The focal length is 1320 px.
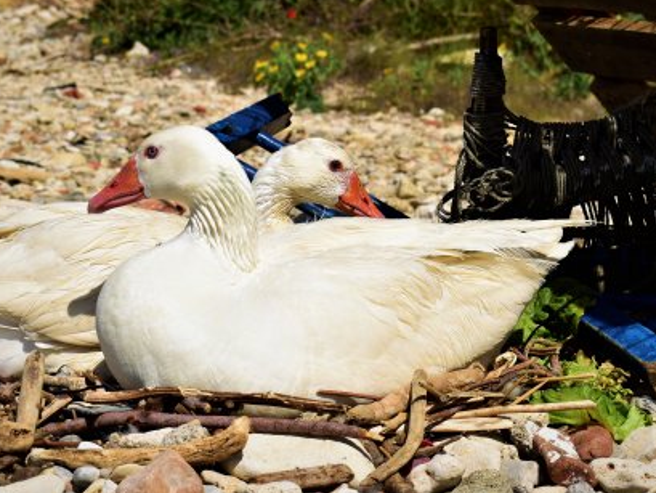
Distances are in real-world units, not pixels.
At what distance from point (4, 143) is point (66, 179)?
1.23m

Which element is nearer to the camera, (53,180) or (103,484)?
(103,484)

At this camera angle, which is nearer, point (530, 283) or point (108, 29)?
point (530, 283)

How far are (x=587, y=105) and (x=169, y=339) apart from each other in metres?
7.56

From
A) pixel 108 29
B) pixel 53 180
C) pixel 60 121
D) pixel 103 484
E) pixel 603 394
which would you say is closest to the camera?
pixel 103 484

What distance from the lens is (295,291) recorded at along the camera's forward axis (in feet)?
15.1

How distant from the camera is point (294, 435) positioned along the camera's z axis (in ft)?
14.5

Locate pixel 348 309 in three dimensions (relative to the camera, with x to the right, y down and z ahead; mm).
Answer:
(72, 217, 4602)

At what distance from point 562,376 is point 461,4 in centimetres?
847

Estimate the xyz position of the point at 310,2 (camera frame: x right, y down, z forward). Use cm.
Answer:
(-18, -250, 1360)

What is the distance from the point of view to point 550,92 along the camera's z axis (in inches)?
454

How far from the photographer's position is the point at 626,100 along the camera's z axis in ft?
23.1

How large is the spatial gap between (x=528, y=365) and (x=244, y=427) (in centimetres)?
137

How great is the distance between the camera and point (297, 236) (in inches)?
205

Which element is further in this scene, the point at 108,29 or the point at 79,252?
the point at 108,29

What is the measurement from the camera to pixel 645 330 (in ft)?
17.1

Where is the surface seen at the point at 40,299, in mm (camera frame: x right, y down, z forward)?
(-1102, 203, 5053)

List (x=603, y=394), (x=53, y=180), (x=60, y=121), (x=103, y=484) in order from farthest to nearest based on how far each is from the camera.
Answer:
(x=60, y=121) → (x=53, y=180) → (x=603, y=394) → (x=103, y=484)

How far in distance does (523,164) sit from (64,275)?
75.0 inches

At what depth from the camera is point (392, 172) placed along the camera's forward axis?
9435 mm

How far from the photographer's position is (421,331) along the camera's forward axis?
4766 millimetres

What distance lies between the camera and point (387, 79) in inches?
467

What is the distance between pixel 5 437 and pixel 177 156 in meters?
1.24
